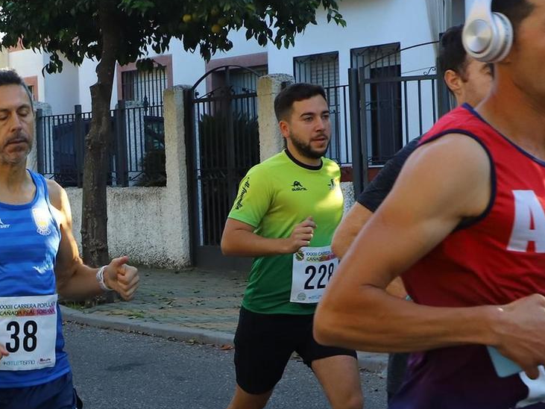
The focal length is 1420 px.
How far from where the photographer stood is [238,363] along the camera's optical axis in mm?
5962

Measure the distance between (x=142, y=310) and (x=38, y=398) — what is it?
33.4 feet

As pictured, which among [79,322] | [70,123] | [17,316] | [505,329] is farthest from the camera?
[70,123]

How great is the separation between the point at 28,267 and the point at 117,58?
1228 cm

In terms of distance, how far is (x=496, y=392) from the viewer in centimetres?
296

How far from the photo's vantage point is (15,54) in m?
31.3

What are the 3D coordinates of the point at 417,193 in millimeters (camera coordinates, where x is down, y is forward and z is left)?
(-20, 2834, -280)

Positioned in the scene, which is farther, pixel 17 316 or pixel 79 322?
pixel 79 322

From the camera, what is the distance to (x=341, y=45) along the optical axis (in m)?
22.3

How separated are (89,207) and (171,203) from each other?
2.59 metres

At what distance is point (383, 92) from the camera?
16755mm

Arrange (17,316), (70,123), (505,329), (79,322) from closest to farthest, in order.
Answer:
(505,329) < (17,316) < (79,322) < (70,123)

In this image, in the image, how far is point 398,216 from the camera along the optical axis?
9.33 ft

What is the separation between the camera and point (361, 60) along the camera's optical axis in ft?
72.4

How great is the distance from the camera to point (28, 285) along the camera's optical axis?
4420mm

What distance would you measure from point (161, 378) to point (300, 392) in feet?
4.17

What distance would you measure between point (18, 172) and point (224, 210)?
1412cm

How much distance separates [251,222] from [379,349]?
3137mm

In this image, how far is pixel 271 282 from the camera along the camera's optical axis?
19.3ft

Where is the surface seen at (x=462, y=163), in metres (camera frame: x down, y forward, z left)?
(-0.08, 2.85, -0.37)

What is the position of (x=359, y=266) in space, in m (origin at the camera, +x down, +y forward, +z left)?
(0.12, 2.87, -0.17)

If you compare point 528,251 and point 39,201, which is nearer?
point 528,251

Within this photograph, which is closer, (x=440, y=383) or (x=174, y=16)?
(x=440, y=383)
